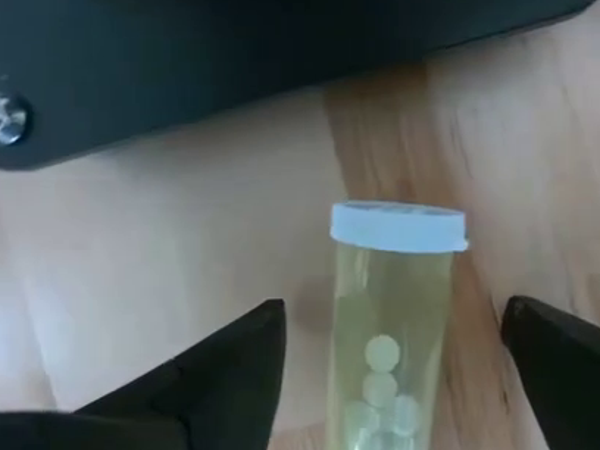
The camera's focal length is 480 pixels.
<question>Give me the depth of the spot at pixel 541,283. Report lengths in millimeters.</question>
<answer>99 millimeters.</answer>
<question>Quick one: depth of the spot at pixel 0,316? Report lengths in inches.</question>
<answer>5.2 inches.</answer>
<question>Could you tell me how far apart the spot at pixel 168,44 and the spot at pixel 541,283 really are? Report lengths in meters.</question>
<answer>0.090 meters.</answer>
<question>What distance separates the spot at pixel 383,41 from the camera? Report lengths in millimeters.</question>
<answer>82 millimeters.</answer>
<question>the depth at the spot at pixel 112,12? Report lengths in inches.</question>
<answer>3.7 inches.</answer>
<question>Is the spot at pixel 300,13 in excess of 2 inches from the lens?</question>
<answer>Yes.</answer>
